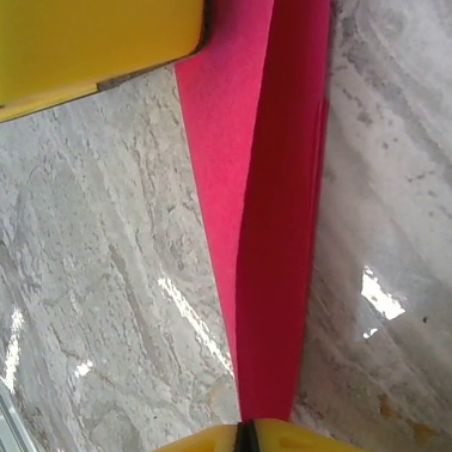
The paper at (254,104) sits 0.09 metres from the camera.
To face the paper head-on, the hand should translate 0.00 metres right and 0.06 metres up.
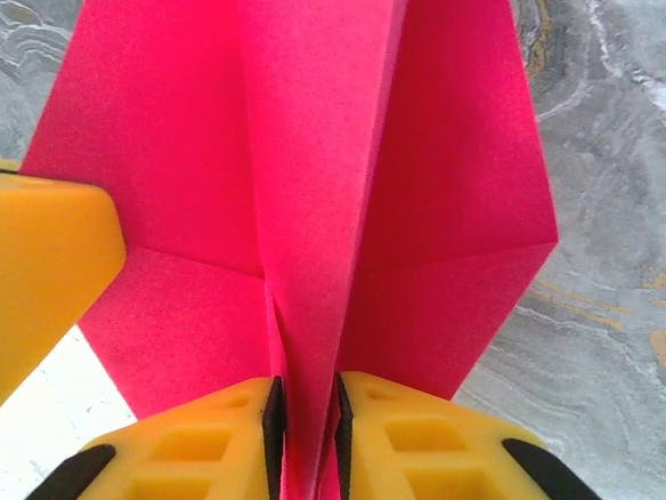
The paper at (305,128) sits 0.07 metres from the camera.
To face the paper head-on, the hand should translate 0.00 metres left and 0.06 metres up.
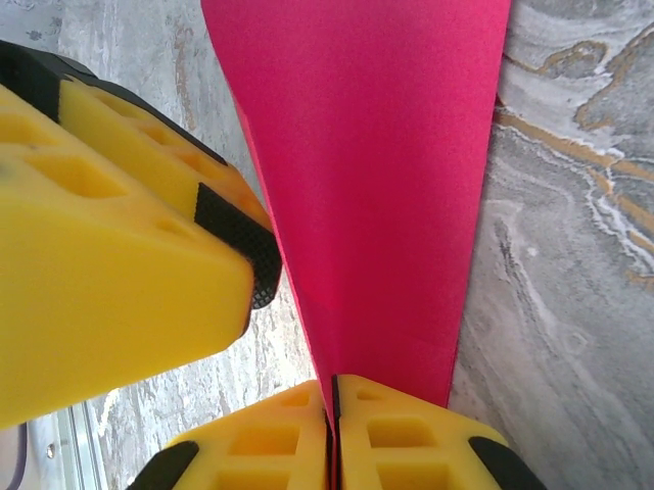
The pink paper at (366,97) sits 0.09 metres from the camera.
To face the pink paper head-on, the hand should translate 0.01 metres right and 0.06 metres up.
